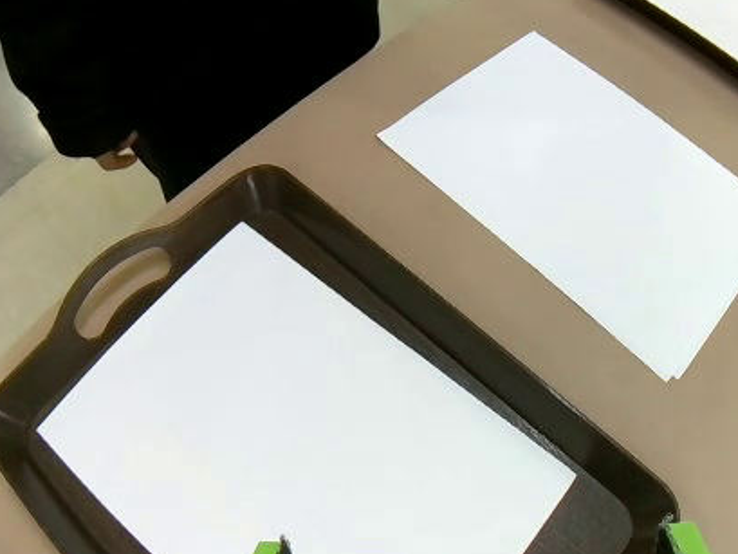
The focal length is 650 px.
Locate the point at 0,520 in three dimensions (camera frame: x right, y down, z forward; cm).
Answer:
(-25.7, 15.7, 37.6)

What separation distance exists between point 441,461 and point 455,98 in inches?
12.36

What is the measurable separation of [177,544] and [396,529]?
137 millimetres

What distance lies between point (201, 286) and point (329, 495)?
0.565 ft

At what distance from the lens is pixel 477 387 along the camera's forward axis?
1.375ft

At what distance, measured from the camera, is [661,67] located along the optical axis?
0.587 metres

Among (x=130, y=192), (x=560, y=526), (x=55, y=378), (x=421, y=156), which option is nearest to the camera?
(x=560, y=526)

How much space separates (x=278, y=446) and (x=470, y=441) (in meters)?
0.122

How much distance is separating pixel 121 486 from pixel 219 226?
0.195m

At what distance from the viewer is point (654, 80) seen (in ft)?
1.891

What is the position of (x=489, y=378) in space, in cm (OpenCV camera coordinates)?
(7.8, 6.5, 41.6)

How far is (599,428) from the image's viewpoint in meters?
0.413

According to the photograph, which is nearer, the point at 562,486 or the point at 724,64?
the point at 562,486

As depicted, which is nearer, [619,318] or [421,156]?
[619,318]

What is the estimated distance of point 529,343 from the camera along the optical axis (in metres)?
0.442

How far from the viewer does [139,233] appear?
445mm

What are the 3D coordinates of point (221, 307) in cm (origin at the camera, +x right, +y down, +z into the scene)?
(-10.3, 2.0, 44.6)

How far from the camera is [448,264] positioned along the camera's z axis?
0.472 m

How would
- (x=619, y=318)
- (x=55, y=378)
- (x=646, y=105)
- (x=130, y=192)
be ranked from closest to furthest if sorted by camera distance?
(x=55, y=378) < (x=619, y=318) < (x=646, y=105) < (x=130, y=192)

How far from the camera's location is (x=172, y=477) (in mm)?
389

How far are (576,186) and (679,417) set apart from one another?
0.202 m

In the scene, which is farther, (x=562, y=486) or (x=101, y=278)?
(x=101, y=278)

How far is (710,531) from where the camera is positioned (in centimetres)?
37.7
